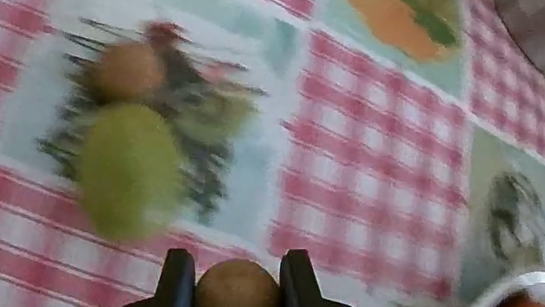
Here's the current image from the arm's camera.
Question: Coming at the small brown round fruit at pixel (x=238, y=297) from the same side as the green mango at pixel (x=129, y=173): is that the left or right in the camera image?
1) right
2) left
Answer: 2

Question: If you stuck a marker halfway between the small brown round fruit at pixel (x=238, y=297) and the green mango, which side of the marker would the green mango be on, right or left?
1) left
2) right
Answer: 1

